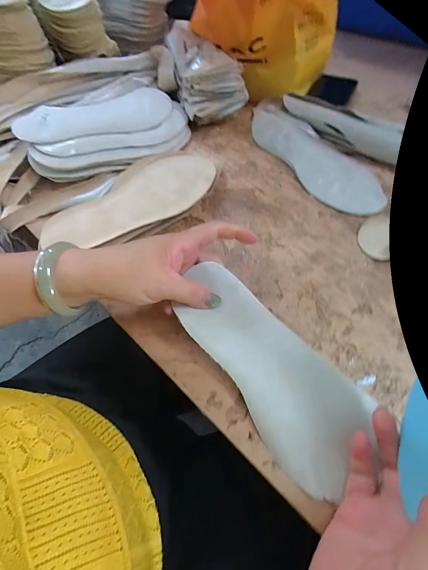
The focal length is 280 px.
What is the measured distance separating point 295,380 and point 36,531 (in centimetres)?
20.9

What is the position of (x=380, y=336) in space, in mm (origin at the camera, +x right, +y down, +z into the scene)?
(167, 51, 285)

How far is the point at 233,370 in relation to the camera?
0.25m

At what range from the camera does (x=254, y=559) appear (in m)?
0.29

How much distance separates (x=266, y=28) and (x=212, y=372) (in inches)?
20.60

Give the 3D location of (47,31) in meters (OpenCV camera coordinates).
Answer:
(-0.290, -0.444, 0.496)

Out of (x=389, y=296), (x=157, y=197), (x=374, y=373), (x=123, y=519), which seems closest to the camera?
(x=123, y=519)

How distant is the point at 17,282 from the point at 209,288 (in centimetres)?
17.3

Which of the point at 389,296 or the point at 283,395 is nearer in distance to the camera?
the point at 283,395

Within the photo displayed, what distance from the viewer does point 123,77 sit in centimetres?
48.9

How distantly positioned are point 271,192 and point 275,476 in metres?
0.34

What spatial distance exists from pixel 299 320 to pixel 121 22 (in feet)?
2.35

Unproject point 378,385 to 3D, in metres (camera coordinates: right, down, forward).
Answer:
(0.150, 0.092, 0.259)

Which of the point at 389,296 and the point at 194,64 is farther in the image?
the point at 194,64

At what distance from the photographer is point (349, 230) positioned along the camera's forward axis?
0.36m

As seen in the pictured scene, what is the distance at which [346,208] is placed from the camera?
381mm

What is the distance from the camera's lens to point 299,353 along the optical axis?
256mm

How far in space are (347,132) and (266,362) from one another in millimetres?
399

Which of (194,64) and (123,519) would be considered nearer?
(123,519)

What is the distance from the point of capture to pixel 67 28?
1.561ft

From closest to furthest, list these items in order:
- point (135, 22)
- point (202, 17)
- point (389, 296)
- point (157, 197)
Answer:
point (389, 296)
point (157, 197)
point (202, 17)
point (135, 22)

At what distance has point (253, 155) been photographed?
453 mm

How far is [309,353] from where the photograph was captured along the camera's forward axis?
0.26m
